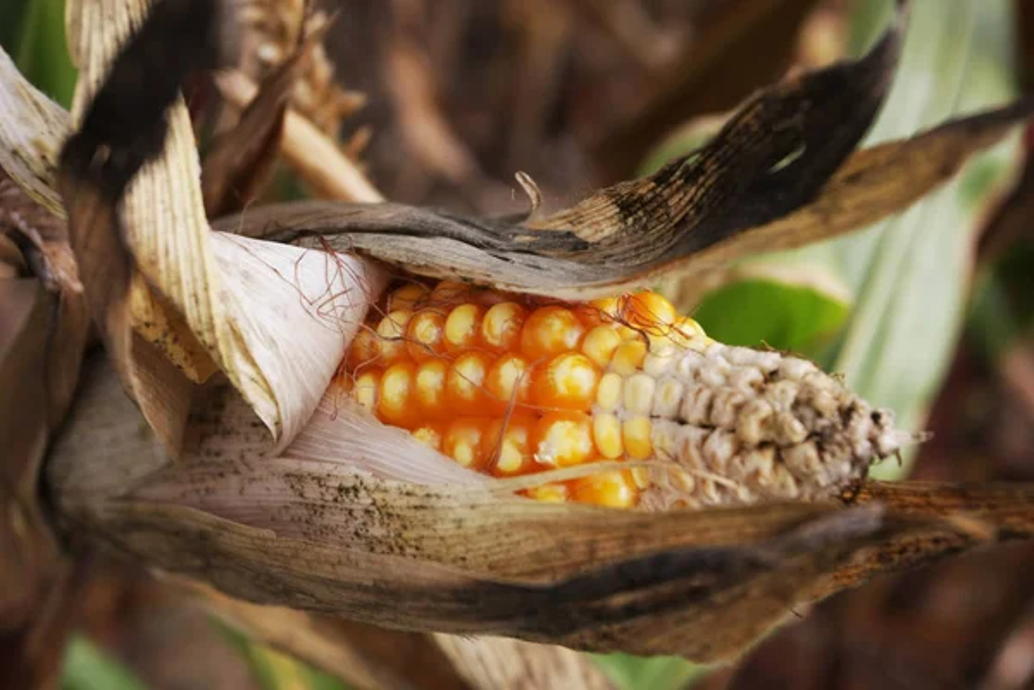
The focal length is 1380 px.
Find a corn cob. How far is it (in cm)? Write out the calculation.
Location: (610, 401)
Opposite edges: (352, 349), (895, 447)
Span in the image = sqrt((895 - 352)^2 + (447 - 349)^2) = 552 px
Actual span ≈ 10.7 cm
Depth = focal length * actual span / span in the image = 1380 * 10.7 / 552 = 26.7 cm
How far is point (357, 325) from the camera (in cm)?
28.9
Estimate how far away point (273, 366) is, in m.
0.27
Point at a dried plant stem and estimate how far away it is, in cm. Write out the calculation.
Location: (307, 149)
Opposite edges: (219, 75), (378, 202)
Span in the image = sqrt((378 - 219)^2 + (202 - 75)^2) = 203 px
Actual span ≈ 5.8 cm
Depth = focal length * actual span / span in the image = 1380 * 5.8 / 203 = 39.4 cm
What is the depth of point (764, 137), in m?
0.26
